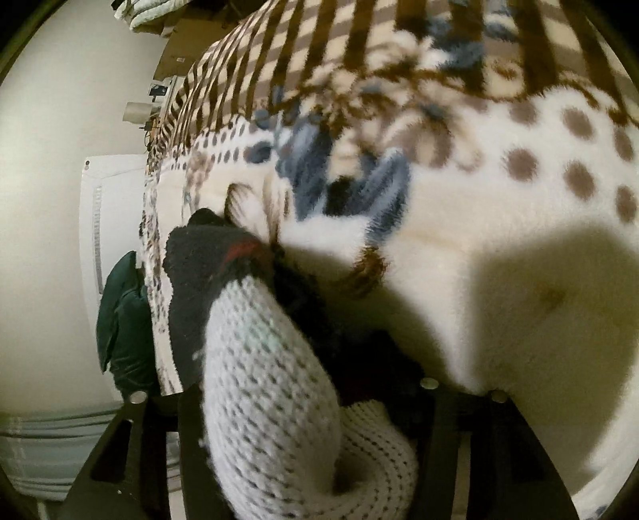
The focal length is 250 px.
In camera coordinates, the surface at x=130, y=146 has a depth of 1080 millimetres.
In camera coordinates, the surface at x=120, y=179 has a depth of 1062 millimetres.
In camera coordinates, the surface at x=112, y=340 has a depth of 818 millimetres.
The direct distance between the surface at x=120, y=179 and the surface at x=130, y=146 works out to 240 millimetres.
